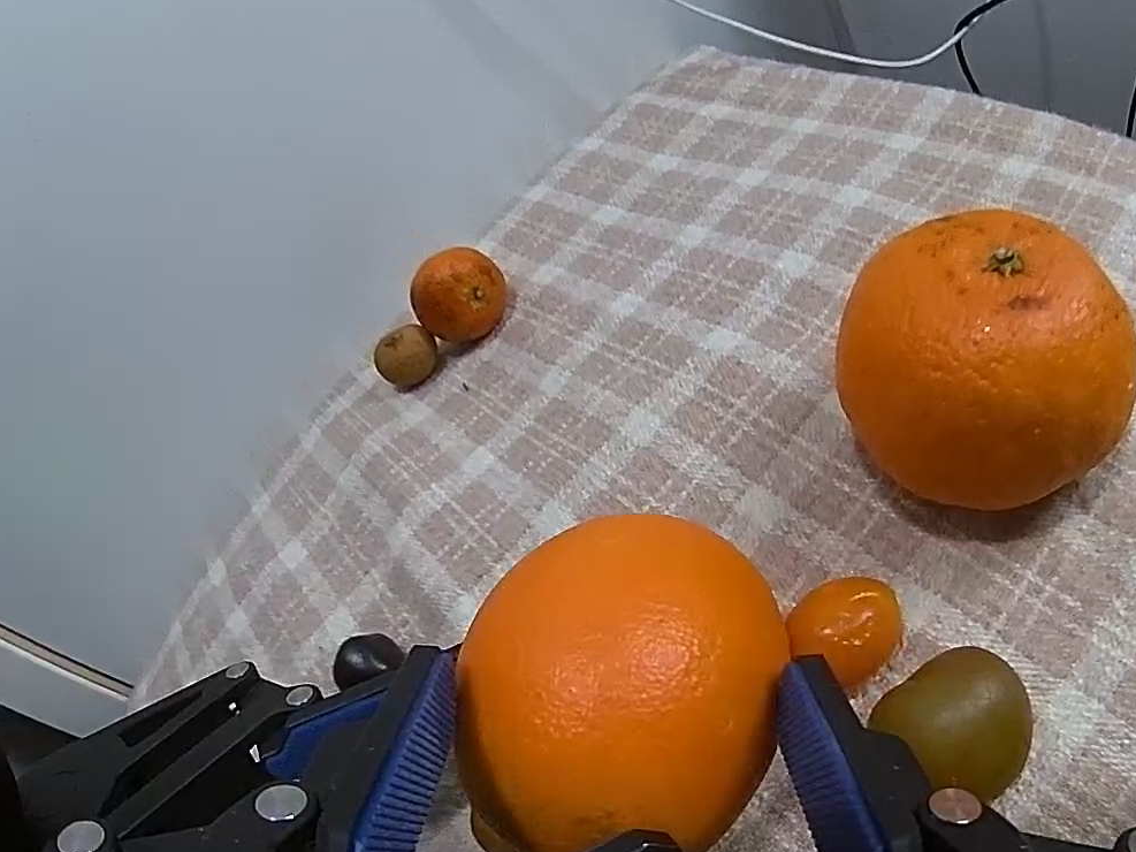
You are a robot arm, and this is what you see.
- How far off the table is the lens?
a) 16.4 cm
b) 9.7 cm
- a) 16.4 cm
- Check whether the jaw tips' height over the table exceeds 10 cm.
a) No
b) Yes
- a) No
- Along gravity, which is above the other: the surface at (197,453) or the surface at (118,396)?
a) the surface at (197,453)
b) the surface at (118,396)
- b) the surface at (118,396)
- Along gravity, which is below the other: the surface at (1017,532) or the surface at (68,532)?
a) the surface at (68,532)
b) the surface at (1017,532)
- b) the surface at (1017,532)
